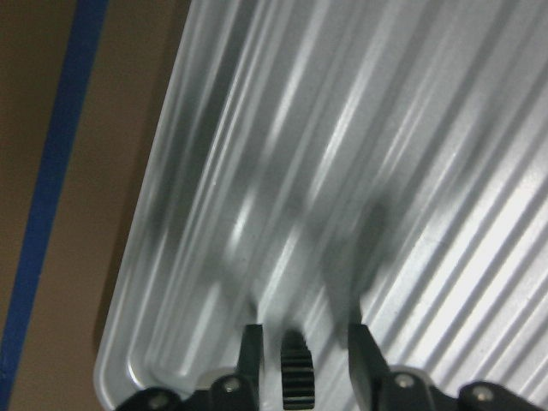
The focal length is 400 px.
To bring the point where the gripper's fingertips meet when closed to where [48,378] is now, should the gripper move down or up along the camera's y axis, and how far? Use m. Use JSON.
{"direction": "down", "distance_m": 0.022}

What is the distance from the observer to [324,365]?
16.4 centimetres

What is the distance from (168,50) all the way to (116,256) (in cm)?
8.1

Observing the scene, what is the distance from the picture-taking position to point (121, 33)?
130 millimetres

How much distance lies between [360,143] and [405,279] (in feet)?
0.178

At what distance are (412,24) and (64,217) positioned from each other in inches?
5.53

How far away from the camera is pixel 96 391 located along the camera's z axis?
0.542 ft

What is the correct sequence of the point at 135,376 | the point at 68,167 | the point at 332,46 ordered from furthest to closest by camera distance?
the point at 135,376
the point at 68,167
the point at 332,46

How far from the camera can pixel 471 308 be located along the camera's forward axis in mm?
149

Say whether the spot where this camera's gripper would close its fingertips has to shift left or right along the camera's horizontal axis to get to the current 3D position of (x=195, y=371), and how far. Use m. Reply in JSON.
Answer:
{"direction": "left", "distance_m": 0.046}

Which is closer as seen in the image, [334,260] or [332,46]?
[332,46]

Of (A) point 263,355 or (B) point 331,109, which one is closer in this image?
(B) point 331,109

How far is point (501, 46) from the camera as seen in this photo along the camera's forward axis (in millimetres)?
120

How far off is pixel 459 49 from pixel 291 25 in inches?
2.05

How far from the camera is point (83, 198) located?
150 mm

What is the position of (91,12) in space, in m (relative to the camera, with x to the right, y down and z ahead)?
(-0.060, -0.063, 0.128)

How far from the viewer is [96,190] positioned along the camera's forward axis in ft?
0.488

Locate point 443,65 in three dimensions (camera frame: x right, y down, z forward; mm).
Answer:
(52, -44, 123)

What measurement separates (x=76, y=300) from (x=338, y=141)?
0.125 metres

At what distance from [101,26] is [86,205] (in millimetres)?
64

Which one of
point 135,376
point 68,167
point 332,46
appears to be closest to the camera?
point 332,46

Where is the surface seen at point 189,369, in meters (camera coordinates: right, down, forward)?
(-0.037, 0.070, 0.171)

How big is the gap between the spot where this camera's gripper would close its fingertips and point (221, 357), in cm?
3.6

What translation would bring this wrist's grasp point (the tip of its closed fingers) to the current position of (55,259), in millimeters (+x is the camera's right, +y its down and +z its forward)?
(-101, -36, 0)

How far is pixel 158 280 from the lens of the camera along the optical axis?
15.8 cm

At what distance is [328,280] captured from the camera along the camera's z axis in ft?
0.495
